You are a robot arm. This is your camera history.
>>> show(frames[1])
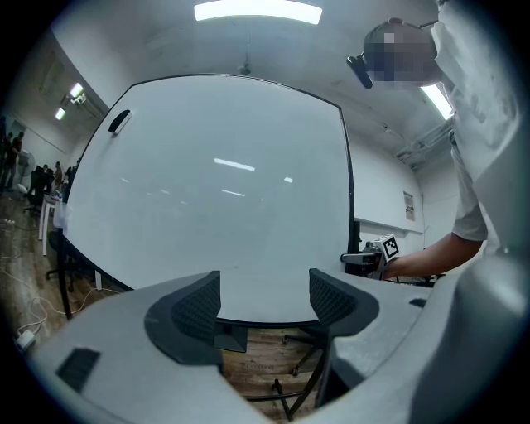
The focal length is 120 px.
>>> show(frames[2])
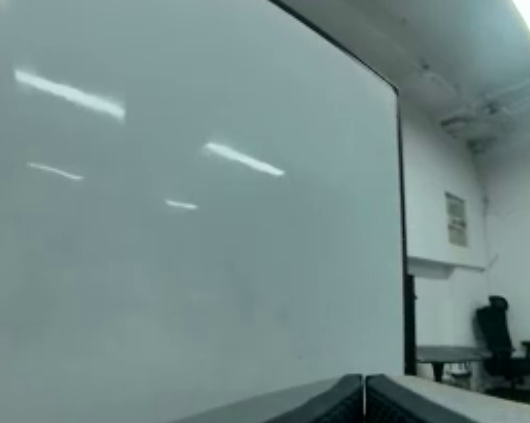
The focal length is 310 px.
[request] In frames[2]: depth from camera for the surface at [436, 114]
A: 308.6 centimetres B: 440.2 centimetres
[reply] A
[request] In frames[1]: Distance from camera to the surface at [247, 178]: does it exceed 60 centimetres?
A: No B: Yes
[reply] A
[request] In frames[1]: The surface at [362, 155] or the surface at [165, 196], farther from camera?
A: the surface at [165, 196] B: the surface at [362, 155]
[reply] B
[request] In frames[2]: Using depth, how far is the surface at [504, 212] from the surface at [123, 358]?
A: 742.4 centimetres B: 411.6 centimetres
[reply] B
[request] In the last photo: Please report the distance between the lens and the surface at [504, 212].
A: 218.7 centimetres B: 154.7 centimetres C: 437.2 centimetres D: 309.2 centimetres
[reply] D
